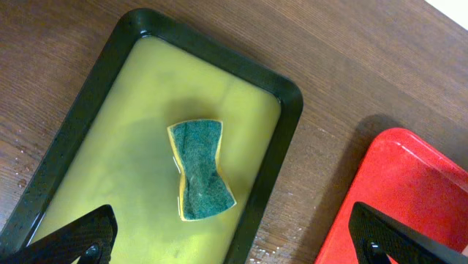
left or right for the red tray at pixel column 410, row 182 Right
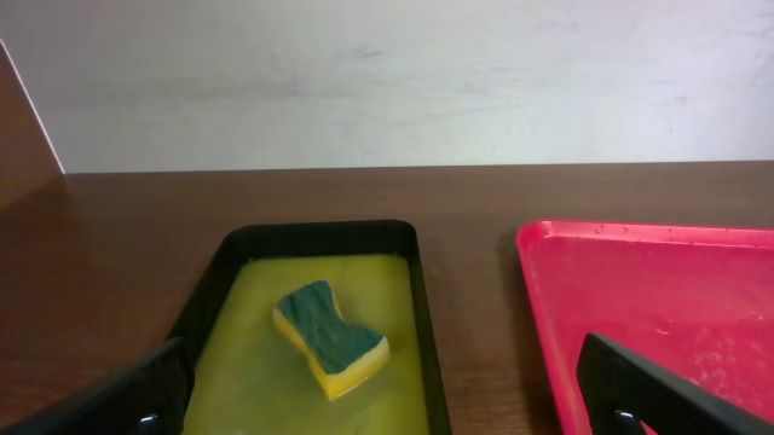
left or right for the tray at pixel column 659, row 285 Right
